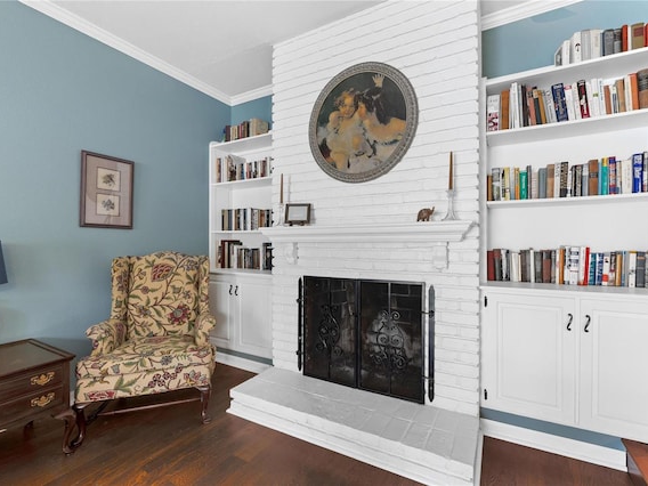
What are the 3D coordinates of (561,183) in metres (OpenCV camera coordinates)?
(1.53, -0.38, 1.97)

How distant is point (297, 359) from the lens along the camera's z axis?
2.61 meters

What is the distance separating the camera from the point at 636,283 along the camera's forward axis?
5.94 ft

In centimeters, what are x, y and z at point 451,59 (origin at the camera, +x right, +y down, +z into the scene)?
(84, -120, 204)

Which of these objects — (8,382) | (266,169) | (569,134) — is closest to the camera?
(8,382)

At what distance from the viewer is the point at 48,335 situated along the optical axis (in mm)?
2376

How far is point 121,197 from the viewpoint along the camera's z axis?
282 centimetres

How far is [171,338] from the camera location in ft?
8.23

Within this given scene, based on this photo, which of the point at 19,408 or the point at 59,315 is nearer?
the point at 19,408

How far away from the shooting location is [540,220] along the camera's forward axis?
2155mm

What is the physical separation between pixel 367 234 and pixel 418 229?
36 centimetres

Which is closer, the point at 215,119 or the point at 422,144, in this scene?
the point at 422,144

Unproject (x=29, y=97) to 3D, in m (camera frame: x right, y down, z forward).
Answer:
(-2.06, -1.02, 2.29)

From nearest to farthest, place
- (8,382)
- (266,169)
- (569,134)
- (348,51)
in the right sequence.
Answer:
(8,382) → (569,134) → (348,51) → (266,169)

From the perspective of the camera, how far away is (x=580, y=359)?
1732 millimetres

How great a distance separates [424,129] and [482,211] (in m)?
0.68

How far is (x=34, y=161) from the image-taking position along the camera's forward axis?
7.60 feet

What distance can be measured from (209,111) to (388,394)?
3385 millimetres

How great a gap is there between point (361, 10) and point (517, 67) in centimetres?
122

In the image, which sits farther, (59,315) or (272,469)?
(59,315)

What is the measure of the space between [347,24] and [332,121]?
2.44 ft

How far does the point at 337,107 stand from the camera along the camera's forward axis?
245cm

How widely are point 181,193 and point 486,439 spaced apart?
3.37 m
